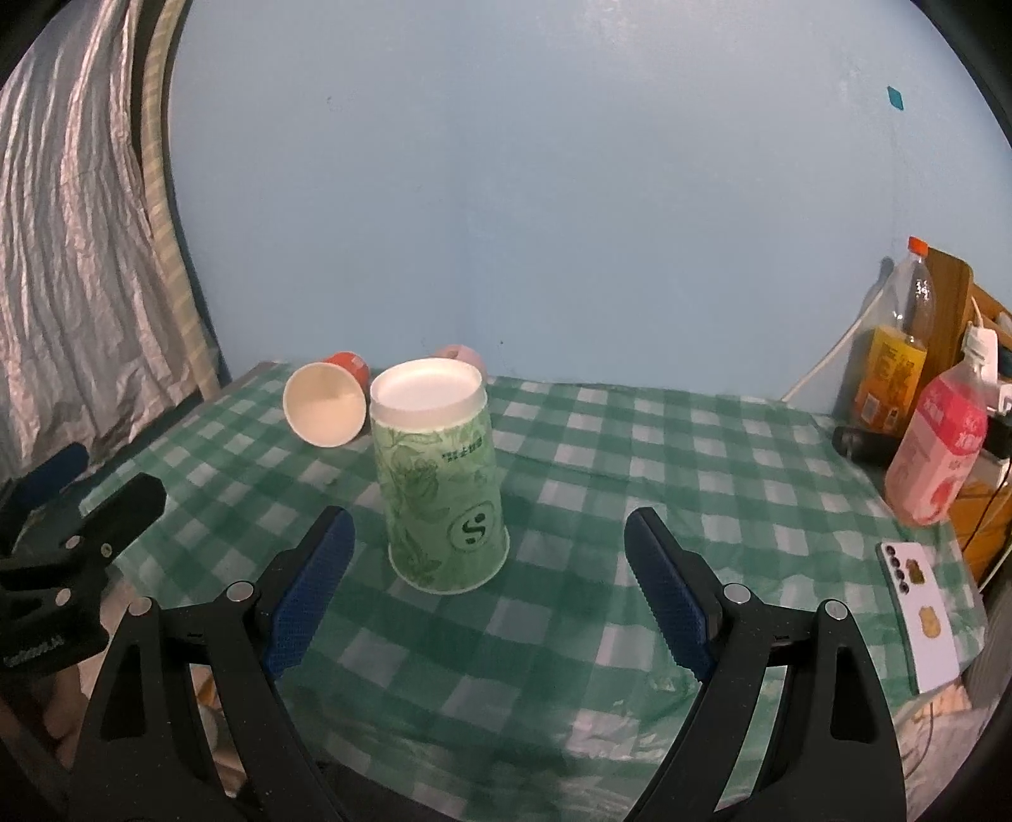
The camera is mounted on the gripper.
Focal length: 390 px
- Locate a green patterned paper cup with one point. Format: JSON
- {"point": [443, 487]}
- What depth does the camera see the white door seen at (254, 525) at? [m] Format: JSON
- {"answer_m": null}
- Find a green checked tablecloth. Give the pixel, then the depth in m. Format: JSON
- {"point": [633, 480], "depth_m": 0.323}
